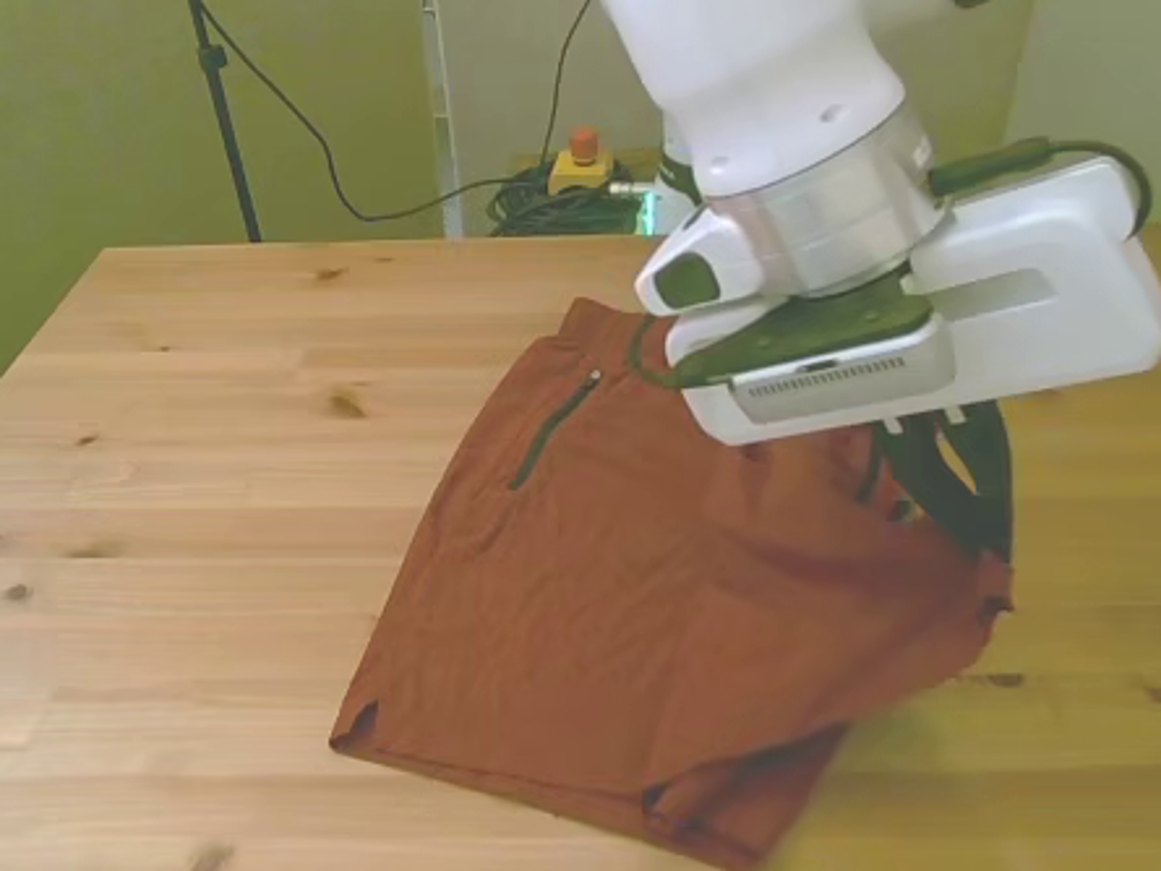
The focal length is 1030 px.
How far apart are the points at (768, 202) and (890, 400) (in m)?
0.111
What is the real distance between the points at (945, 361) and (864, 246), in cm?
6.8
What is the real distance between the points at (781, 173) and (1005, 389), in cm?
12.9
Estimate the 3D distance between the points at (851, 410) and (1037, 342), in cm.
8.3
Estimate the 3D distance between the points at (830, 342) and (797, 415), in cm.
4.3
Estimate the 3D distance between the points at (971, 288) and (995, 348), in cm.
2.6
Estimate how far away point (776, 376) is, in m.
0.452
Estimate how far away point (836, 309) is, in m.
0.404
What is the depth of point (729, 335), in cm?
45.2
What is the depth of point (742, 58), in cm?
35.7
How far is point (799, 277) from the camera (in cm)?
39.0
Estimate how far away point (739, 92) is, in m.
0.364
